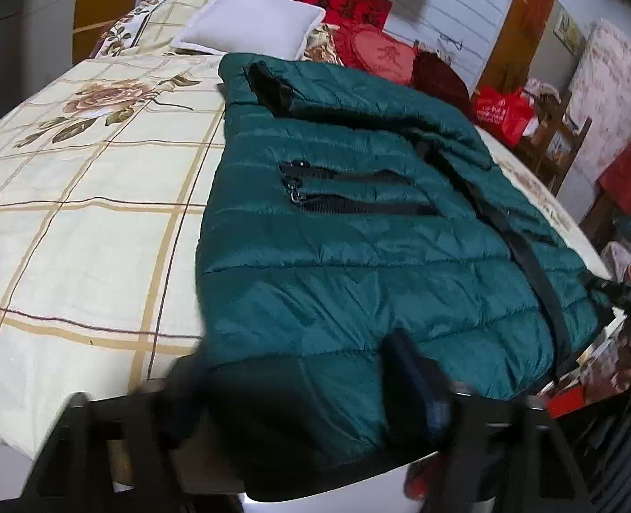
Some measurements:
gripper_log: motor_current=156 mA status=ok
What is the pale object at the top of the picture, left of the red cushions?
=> A white pillow
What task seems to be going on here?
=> A quilted garment seems to be being folded on a bed.
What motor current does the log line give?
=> 156 mA
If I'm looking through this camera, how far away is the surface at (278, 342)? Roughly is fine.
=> It's about 10 centimetres away.
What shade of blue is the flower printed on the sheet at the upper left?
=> The flower isn't blue; it's a brownish pink.
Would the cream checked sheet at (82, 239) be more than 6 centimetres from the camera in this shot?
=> yes
